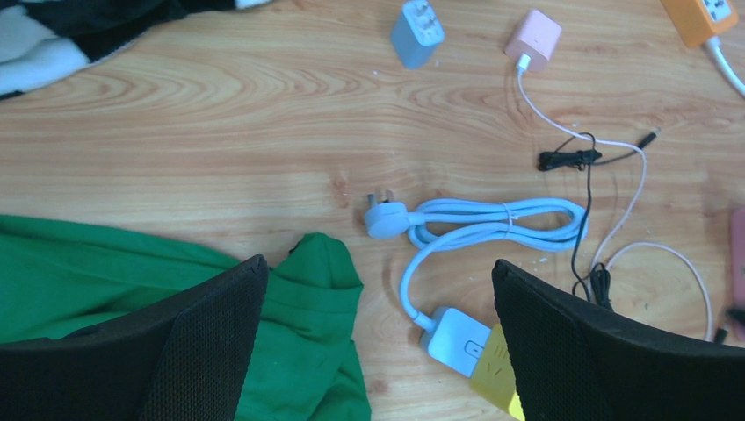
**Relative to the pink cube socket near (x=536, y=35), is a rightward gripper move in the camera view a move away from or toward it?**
toward

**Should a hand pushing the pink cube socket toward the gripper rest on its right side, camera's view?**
yes

